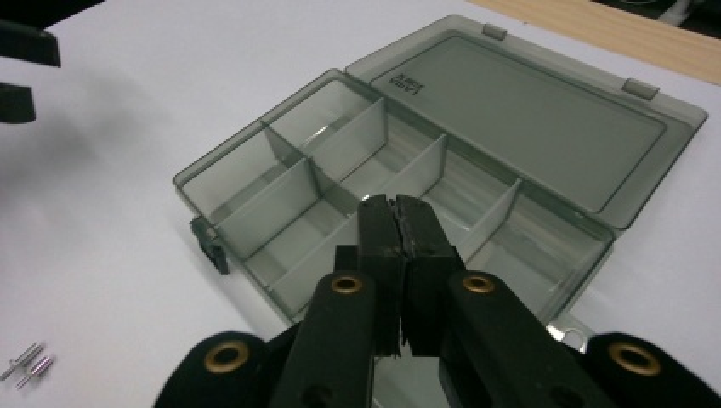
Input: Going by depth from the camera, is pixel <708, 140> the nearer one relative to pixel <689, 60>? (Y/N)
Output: Y
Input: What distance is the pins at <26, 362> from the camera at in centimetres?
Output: ~20.5 cm
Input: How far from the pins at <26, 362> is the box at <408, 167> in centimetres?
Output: ~23.9 cm
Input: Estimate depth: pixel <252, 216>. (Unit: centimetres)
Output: ~20.6 cm
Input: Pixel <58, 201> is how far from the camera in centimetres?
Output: ~27.1 cm
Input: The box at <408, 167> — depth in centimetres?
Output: ~20.0 cm
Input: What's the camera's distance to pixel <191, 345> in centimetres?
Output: ~20.1 cm
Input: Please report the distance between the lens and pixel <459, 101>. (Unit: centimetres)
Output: ~27.4 cm
